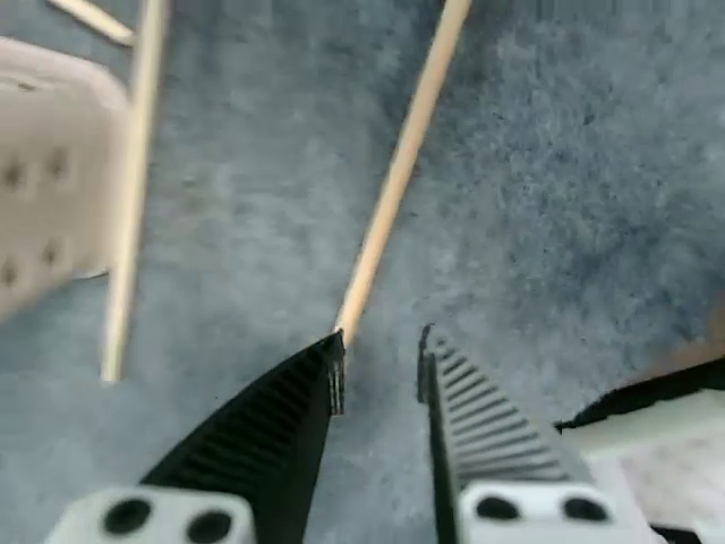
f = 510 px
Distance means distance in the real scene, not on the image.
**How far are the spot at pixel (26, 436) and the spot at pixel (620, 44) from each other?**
As the crow flies, the spot at pixel (26, 436) to the spot at pixel (620, 44) is 24.2 centimetres.

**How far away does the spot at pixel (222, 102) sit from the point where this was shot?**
The photo places the spot at pixel (222, 102) at a depth of 14.3 centimetres.

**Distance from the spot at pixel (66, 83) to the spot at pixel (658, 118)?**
The spot at pixel (658, 118) and the spot at pixel (66, 83) sit about 15.7 centimetres from each other.

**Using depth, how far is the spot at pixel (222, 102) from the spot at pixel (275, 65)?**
The spot at pixel (222, 102) and the spot at pixel (275, 65) are 1.8 centimetres apart.

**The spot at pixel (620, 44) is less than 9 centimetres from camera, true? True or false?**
False

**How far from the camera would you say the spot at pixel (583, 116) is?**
The range from the camera to the spot at pixel (583, 116) is 13.3 centimetres.

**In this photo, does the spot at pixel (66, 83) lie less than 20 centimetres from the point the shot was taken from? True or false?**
True

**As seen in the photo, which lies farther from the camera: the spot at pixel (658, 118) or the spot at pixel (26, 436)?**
Between the spot at pixel (658, 118) and the spot at pixel (26, 436), the more distant from the lens is the spot at pixel (26, 436).

